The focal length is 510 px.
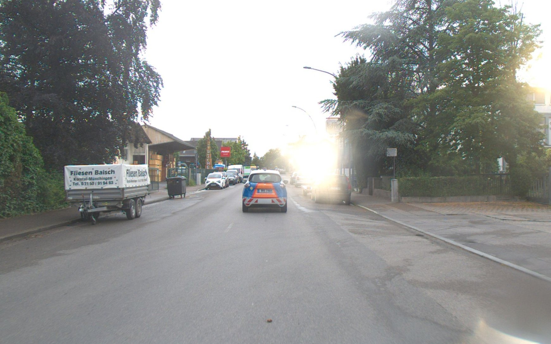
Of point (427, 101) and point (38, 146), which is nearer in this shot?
point (38, 146)

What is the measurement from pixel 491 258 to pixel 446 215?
8.60 metres

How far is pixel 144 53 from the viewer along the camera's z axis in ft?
83.1

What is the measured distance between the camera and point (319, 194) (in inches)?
998

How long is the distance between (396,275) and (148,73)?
21.3 meters

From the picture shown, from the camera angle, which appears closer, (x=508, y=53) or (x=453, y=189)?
(x=453, y=189)

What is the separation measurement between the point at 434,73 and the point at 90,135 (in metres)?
16.9

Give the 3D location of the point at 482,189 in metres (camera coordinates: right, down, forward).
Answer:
(9.87, 0.80, 24.21)

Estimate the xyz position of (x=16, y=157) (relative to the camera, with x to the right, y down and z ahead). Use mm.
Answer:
(-8739, -478, 17383)

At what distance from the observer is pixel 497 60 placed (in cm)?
2391

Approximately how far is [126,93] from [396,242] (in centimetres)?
1532

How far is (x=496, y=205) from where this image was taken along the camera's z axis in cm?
2181

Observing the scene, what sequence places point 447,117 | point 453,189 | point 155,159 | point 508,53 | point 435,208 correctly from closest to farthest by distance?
point 435,208 < point 453,189 < point 447,117 < point 508,53 < point 155,159

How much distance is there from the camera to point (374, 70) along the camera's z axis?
26684 mm

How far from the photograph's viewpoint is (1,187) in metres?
15.9

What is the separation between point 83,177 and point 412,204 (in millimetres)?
14058

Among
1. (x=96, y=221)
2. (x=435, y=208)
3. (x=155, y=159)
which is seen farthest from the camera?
(x=155, y=159)

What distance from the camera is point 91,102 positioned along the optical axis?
23616 mm

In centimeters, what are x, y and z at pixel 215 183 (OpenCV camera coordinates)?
(-553, 98, 4738)

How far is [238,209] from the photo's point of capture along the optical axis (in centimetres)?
2167

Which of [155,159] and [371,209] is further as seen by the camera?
[155,159]

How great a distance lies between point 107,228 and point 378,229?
7.81 m

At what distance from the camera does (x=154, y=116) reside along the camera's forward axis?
25.4 m
